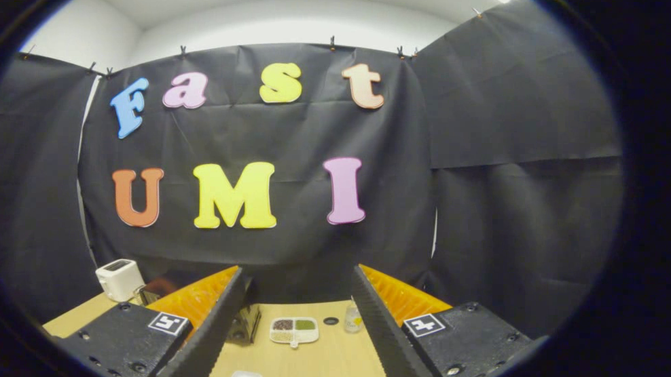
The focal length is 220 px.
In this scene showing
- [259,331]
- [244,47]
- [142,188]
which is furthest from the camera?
[244,47]

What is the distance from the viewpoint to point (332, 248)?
2.874 feet

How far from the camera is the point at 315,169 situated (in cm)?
88.5

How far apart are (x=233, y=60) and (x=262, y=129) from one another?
18.53 inches

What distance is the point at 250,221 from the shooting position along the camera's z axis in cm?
82.3

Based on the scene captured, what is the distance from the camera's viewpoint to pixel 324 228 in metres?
0.871

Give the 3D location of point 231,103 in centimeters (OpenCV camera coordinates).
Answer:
(-44.5, -43.4, 81.3)

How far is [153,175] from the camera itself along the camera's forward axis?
2.358 ft

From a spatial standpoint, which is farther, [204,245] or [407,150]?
[407,150]

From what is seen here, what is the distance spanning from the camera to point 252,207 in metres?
0.831

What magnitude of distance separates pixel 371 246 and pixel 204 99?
1059 millimetres

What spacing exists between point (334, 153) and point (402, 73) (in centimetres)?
64.6

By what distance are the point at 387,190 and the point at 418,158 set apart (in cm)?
23.3

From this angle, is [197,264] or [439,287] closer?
[197,264]

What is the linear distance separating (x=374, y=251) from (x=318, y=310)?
0.375m

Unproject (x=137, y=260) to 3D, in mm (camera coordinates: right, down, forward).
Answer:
(-911, 408, 650)

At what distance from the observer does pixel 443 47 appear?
0.722 metres

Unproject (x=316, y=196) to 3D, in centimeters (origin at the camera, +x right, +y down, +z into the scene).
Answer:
(-7.7, 3.9, 87.5)

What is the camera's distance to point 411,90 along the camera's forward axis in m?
0.962

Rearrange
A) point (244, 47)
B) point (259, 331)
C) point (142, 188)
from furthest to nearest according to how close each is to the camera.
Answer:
point (244, 47), point (142, 188), point (259, 331)

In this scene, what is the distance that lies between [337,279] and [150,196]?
93.9 centimetres

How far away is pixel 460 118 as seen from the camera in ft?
2.508

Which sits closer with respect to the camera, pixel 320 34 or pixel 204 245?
pixel 204 245
